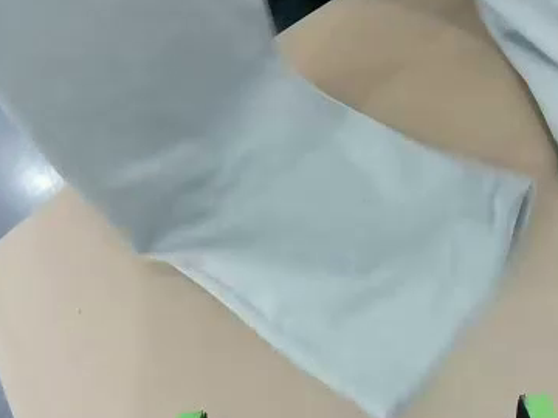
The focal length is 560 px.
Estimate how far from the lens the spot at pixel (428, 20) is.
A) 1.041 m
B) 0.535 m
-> B
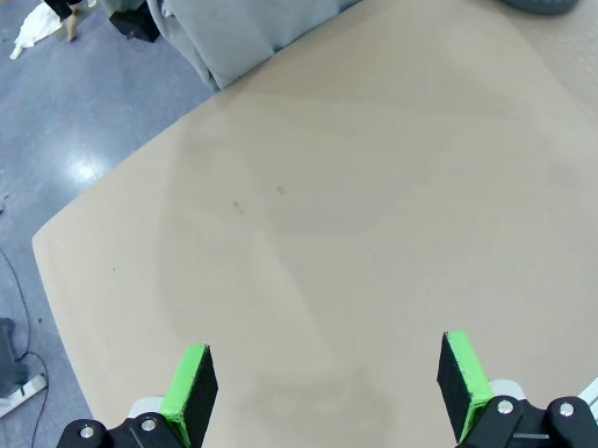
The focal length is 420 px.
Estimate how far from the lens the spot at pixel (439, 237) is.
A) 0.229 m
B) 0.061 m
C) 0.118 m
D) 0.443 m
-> D
